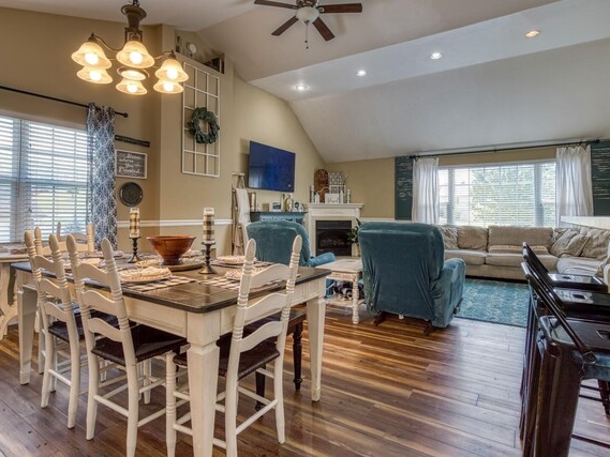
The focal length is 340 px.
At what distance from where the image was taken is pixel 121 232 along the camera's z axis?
4.25 m

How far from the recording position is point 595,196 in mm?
6037

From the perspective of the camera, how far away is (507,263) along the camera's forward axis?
18.9 ft

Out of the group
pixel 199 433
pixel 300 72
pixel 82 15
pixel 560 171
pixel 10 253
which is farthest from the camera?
pixel 560 171

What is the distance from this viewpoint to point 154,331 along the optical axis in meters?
1.81

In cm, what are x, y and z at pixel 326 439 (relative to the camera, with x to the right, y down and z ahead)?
(11, 106, 174)

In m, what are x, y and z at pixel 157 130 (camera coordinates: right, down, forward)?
(-1.94, -1.29, 4.45)

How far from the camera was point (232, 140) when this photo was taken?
554 cm

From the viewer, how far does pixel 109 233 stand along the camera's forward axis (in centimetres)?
395

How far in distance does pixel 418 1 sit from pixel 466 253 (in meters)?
4.11

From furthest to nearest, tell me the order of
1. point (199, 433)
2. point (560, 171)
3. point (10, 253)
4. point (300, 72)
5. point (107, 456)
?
point (560, 171) > point (300, 72) > point (10, 253) > point (107, 456) > point (199, 433)

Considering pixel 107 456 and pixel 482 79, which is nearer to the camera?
pixel 107 456

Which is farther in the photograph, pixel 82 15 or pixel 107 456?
pixel 82 15

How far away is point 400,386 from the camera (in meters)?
2.28

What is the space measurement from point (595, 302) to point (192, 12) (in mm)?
4728

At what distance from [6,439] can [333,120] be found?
6.81 metres

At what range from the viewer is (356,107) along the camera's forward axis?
6.80m

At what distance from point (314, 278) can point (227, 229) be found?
3784 mm

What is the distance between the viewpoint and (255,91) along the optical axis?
240 inches

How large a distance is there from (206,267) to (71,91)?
3.23 metres

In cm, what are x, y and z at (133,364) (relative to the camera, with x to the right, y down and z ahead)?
(-77, 61, 152)

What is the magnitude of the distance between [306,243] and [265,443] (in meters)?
2.09

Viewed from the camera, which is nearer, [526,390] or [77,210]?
[526,390]
